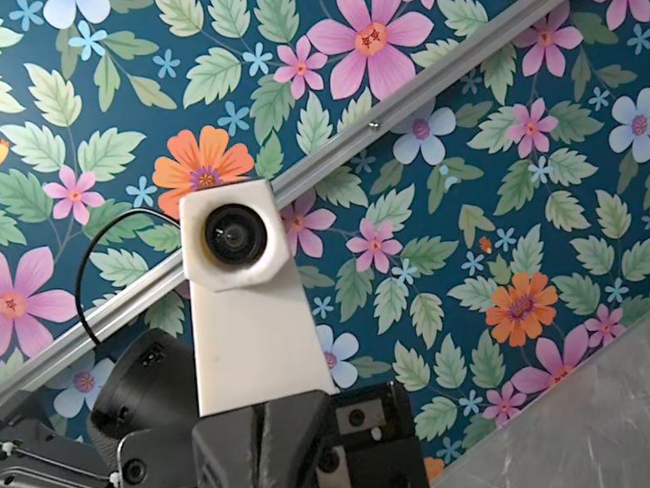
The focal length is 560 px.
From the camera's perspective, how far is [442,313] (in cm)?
73.6

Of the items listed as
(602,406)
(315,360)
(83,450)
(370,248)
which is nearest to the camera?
(315,360)

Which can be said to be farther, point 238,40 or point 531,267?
point 531,267

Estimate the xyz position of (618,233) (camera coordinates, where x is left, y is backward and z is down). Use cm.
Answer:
(-40.0, -75.1, -1.2)

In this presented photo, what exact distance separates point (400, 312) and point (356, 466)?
0.54m

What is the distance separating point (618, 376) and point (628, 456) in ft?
0.39

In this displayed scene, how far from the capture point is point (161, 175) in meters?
0.66

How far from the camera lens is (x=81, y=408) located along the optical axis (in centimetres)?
68.3

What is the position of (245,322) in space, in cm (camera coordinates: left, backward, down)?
(2.6, -19.1, 2.5)

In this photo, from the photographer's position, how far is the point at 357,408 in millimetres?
203

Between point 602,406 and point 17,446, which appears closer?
point 17,446

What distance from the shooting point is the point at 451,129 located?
2.301 ft

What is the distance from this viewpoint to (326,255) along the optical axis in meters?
0.70

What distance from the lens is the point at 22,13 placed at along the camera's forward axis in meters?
0.62

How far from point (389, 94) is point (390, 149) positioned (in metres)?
0.06

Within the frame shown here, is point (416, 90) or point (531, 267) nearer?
point (416, 90)

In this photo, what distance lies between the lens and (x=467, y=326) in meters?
0.74

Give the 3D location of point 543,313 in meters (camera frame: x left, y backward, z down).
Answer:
(-0.300, -0.754, 0.090)

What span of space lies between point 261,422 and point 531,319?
2.167ft

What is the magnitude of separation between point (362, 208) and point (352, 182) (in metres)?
0.03

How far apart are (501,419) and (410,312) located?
19.8 cm

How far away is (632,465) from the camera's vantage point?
0.53 meters

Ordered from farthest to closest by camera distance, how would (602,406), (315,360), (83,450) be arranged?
(602,406) → (83,450) → (315,360)
